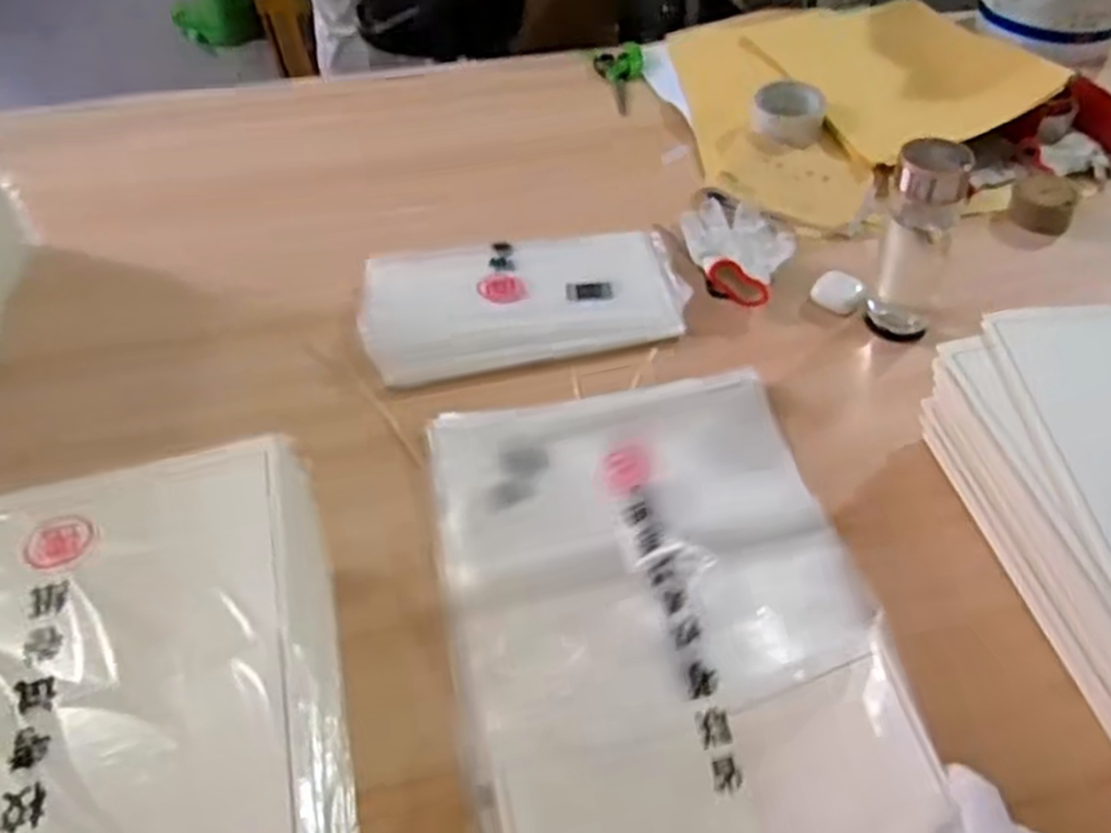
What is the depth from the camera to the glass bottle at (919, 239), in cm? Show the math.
Edges: (941, 138), (896, 341)
Real span across the view ~ 19.5 cm
Apparent span = sqrt((941 - 896)**2 + (341 - 138)**2) = 208 px
Focal length ~ 910 px
Distance = focal length * real span / apparent span = 910 * 19.5 / 208 = 85.3 cm
